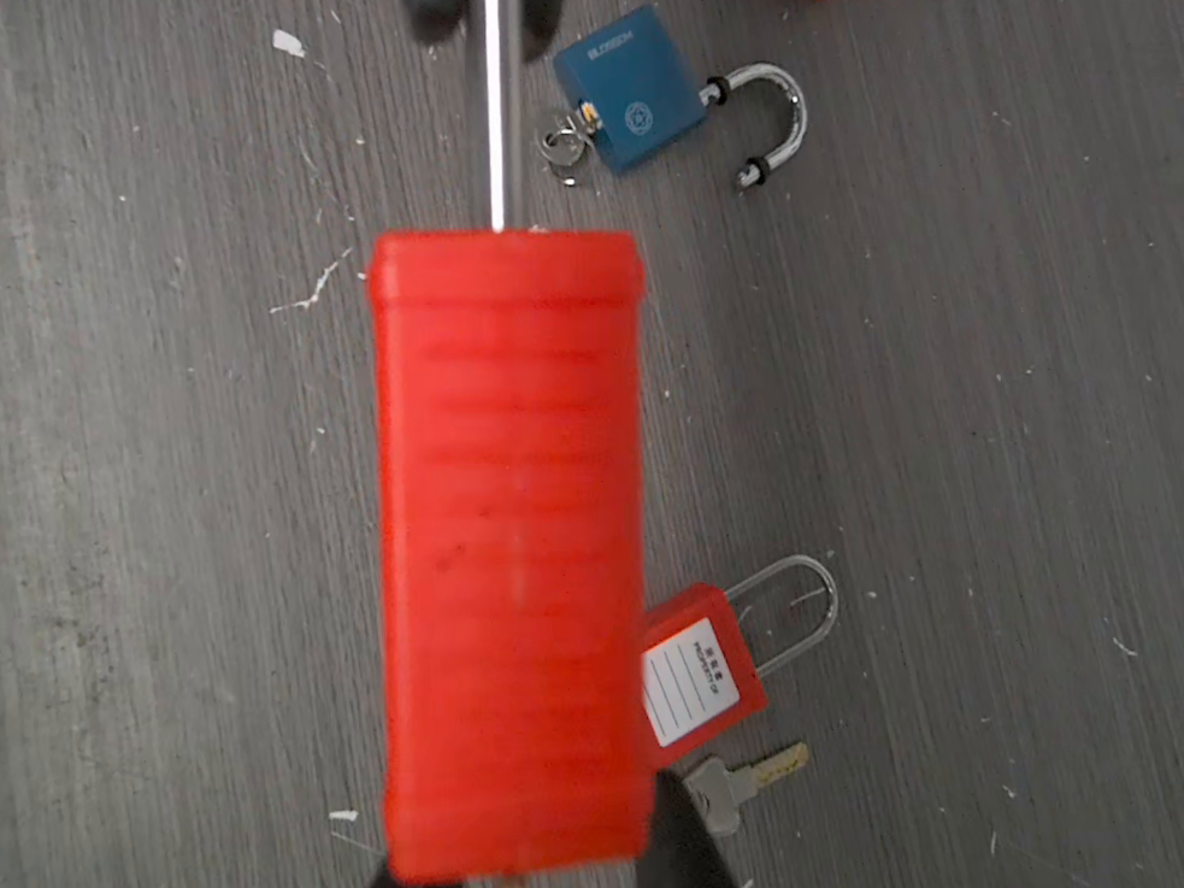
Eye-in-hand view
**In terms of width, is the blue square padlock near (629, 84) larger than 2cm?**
Yes.

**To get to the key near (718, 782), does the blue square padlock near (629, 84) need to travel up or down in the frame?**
down

